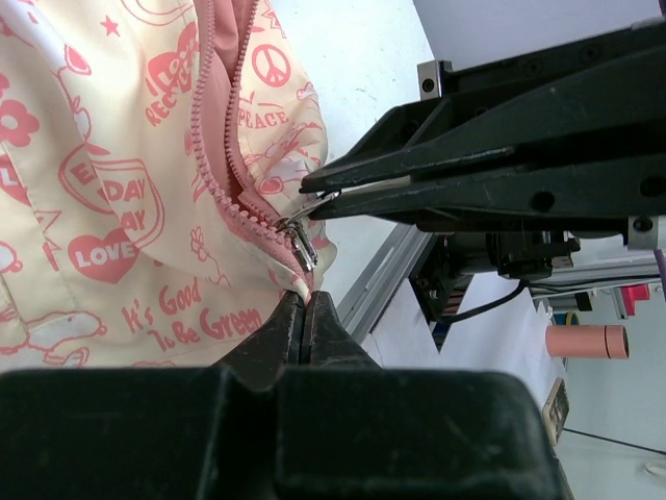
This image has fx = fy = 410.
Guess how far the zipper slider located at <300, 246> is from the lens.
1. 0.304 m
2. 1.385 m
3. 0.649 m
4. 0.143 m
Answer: 4. 0.143 m
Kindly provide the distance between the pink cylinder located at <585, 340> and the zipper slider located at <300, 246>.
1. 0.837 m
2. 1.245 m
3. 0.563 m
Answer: 1. 0.837 m
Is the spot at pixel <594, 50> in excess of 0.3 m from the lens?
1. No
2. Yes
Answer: 1. No
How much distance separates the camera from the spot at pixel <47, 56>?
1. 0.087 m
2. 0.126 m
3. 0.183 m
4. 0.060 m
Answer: 3. 0.183 m
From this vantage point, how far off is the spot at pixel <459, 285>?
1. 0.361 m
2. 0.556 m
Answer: 2. 0.556 m
